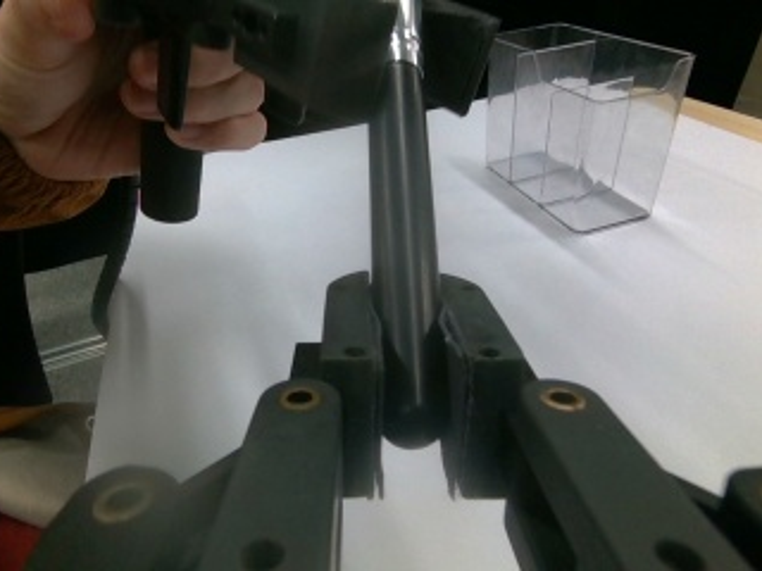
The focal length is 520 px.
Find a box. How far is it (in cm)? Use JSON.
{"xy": [570, 134], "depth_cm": 30.7}
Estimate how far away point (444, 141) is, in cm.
48.1
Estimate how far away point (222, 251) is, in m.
0.36
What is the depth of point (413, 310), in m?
0.09
